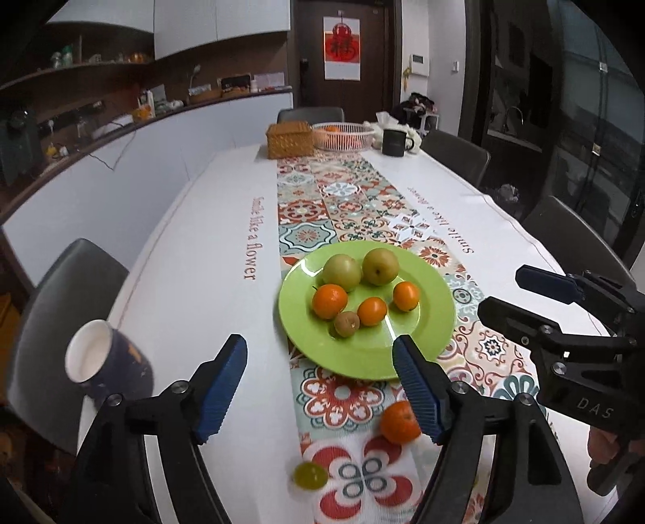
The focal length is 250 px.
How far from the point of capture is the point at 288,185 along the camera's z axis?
587mm

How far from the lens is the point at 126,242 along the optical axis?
892mm

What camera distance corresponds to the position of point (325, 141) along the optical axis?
31.85 inches

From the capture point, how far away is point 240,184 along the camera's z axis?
613 millimetres

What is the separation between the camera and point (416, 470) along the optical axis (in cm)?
15.9

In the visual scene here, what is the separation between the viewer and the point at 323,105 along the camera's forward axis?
1.865 m

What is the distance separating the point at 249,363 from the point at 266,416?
6.4cm

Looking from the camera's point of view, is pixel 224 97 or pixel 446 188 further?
pixel 224 97

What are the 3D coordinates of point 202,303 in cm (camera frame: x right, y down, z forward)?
(-16.0, 4.0, 31.2)

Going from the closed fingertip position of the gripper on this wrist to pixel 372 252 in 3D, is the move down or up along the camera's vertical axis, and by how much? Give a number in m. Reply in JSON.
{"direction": "up", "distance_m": 0.061}

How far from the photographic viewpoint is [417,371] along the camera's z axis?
8.7 cm

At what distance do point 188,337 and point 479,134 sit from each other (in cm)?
211.9

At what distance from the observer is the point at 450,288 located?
12.67 inches

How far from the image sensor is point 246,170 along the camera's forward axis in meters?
0.701

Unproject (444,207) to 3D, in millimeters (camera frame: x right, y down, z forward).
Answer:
(286, -154, 506)

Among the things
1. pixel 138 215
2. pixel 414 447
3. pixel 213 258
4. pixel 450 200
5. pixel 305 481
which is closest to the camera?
pixel 305 481

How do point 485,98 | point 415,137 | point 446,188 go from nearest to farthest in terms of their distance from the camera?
1. point 446,188
2. point 415,137
3. point 485,98

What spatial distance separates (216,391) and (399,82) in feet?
7.968

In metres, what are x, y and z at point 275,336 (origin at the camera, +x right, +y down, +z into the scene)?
(-0.050, 0.072, 0.276)

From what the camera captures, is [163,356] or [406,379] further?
[163,356]

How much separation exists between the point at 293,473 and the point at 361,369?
118 mm

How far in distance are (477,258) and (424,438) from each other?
0.315 m

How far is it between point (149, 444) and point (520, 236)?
0.745 meters

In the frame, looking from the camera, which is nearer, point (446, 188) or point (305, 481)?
point (305, 481)

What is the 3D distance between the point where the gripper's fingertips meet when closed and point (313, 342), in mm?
125

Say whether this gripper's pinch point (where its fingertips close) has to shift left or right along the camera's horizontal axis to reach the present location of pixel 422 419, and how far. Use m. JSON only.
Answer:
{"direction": "right", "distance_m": 0.038}

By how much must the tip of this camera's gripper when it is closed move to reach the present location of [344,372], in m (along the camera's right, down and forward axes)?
(0.024, 0.058, 0.090)
